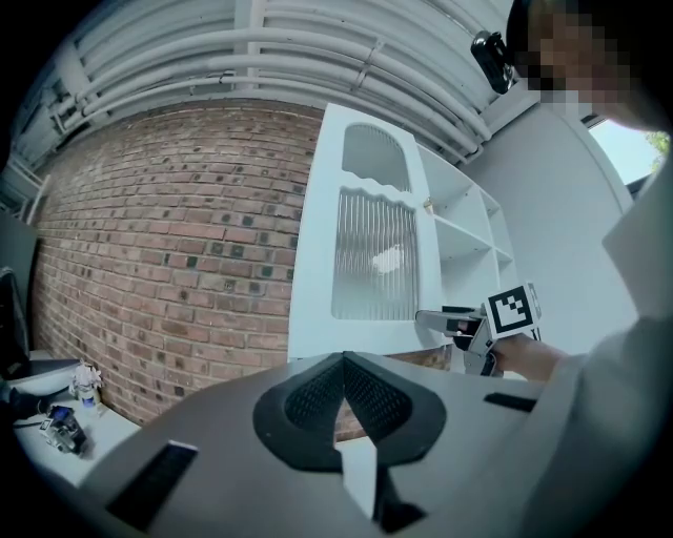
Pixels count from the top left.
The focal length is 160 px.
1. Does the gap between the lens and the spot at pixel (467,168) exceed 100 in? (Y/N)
N
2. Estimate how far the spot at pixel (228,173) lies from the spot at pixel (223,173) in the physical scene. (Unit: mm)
24 mm
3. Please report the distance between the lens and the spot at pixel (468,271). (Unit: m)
0.560 m
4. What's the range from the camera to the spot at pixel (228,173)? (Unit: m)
0.521 m
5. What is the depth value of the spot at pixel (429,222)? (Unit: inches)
13.1 in
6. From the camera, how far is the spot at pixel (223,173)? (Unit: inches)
20.2 in
